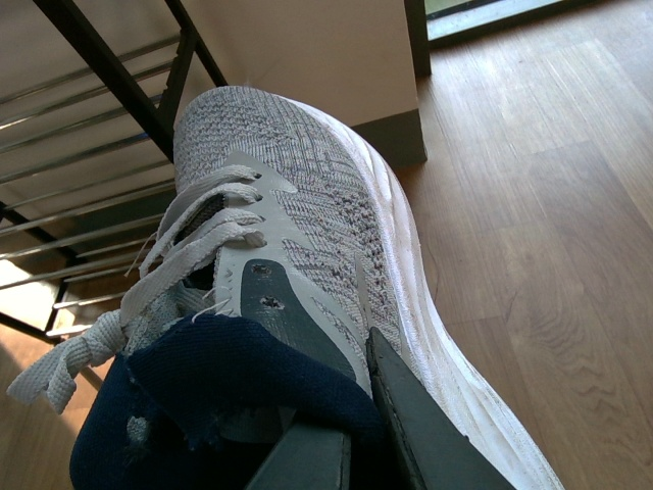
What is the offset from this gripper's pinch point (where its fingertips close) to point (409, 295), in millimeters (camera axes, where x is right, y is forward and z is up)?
(20, 38, 7)

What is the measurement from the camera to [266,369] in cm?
6.7

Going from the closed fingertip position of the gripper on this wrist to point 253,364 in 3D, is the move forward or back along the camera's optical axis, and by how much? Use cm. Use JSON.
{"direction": "back", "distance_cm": 3.3}

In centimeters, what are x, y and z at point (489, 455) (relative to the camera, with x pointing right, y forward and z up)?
(4.6, 11.4, -5.8)

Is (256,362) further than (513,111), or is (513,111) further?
(513,111)

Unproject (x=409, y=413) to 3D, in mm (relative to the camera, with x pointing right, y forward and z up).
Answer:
(14, 68, -28)

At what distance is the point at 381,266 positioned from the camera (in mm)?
132

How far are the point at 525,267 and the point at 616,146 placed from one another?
0.959ft

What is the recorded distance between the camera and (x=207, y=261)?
103 millimetres

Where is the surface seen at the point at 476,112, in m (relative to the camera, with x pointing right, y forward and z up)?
(0.308, 0.828, 0.280)

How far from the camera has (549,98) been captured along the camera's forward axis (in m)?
0.800

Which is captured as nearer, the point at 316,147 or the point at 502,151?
the point at 316,147

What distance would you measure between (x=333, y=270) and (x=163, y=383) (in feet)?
0.170

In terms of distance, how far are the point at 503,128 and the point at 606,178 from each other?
0.208 m

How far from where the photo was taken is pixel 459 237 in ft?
2.252

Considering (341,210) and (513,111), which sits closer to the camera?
(341,210)

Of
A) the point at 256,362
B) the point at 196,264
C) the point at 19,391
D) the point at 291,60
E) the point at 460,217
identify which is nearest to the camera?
the point at 256,362

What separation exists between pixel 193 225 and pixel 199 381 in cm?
6.7

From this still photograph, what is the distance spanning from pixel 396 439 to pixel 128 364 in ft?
0.165

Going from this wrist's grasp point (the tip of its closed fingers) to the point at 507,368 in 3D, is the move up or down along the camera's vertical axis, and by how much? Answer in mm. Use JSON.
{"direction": "down", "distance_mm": 143}

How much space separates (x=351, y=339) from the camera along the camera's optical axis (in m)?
0.084

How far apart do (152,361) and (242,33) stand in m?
0.486

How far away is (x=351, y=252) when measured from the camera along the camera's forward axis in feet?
0.410

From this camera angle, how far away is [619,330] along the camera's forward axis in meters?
0.548

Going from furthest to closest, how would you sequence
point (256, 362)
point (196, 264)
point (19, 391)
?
point (19, 391), point (196, 264), point (256, 362)

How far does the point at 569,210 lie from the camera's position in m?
0.656

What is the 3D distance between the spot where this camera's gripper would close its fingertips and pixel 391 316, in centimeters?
2.5
